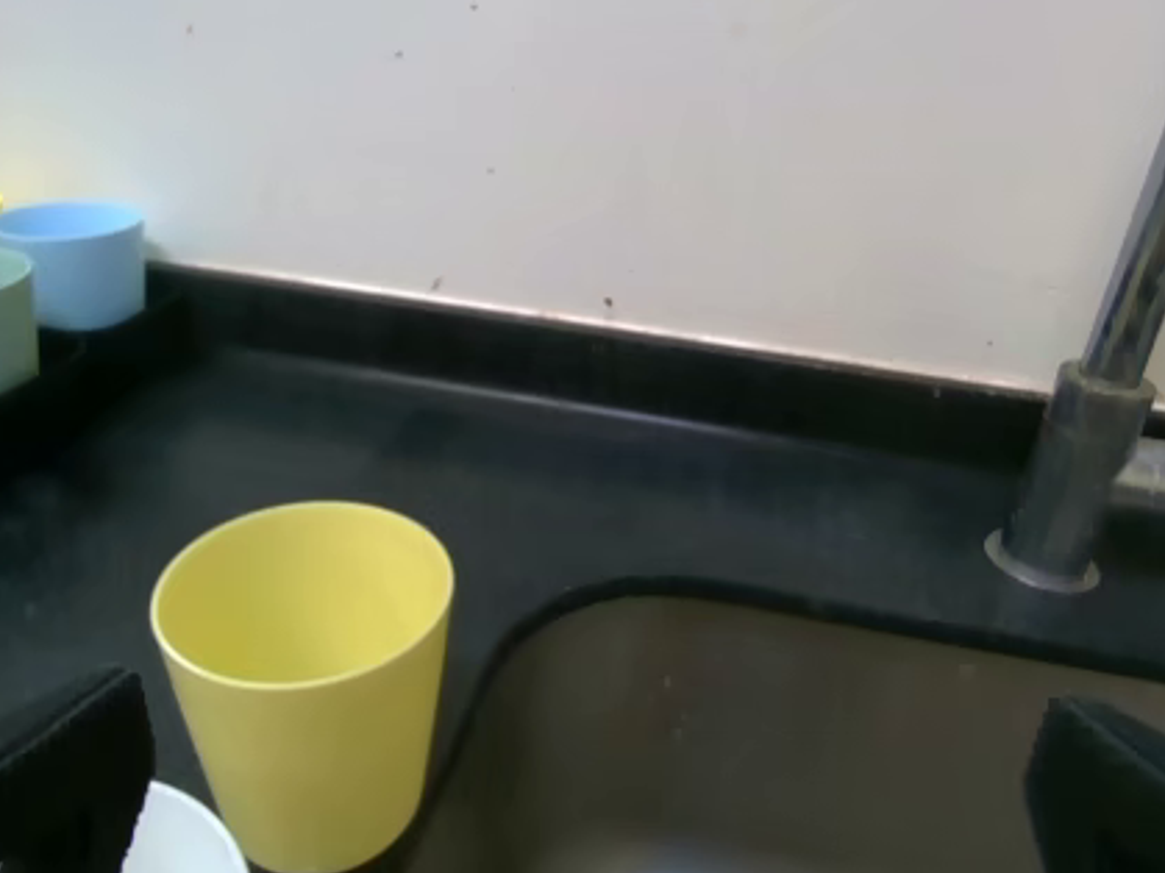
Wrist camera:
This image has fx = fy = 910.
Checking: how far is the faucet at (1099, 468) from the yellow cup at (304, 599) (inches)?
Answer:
12 inches
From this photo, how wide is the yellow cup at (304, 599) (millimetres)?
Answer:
About 65 millimetres.
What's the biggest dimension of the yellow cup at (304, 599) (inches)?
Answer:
Maybe 4 inches.
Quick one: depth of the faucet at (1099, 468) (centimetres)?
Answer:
Maybe 36 centimetres.
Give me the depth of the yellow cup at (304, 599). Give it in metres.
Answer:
Close to 0.27 metres.
